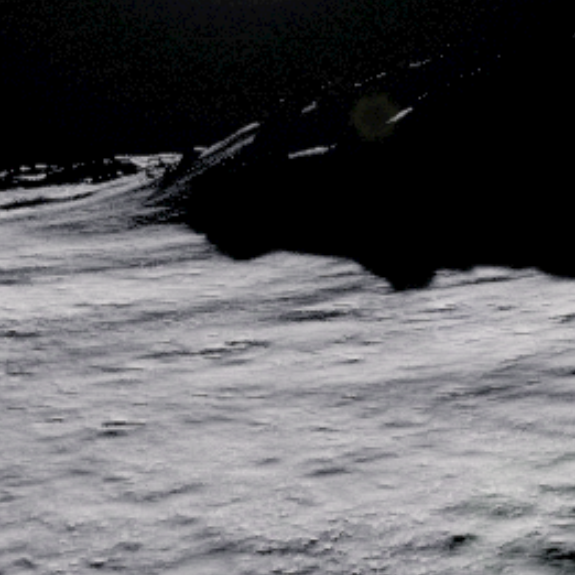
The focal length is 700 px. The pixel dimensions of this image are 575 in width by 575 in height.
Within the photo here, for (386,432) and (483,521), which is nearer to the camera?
(483,521)

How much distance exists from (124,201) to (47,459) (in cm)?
6060

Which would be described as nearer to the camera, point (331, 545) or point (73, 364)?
point (331, 545)

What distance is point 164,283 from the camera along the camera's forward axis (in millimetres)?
32675

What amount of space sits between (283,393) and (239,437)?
7.83 ft

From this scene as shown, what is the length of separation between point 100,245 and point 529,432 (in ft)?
137

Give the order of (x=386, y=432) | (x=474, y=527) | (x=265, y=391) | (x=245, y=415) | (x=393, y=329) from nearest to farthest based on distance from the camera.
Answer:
(x=474, y=527)
(x=386, y=432)
(x=245, y=415)
(x=265, y=391)
(x=393, y=329)

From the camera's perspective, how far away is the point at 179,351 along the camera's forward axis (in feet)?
67.3

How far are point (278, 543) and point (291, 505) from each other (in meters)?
1.01

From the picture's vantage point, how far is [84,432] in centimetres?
1487

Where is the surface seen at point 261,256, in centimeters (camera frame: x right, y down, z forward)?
(-107, -169, 3718)

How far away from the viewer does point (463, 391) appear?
46.4 ft

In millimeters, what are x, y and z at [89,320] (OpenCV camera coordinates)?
(-6479, 983, 26032)

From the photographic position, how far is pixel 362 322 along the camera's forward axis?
68.7ft

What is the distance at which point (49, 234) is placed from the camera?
58.7 m

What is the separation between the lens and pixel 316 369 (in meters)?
17.2

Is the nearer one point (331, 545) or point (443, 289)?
point (331, 545)

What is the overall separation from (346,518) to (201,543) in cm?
190

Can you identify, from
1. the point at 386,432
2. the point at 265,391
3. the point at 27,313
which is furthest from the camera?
the point at 27,313

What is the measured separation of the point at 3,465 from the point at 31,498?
1.83m

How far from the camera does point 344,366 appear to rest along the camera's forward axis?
17.0 meters

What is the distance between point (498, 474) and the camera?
34.8ft

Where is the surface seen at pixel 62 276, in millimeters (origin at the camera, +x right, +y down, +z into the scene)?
(-10698, -760, 37688)
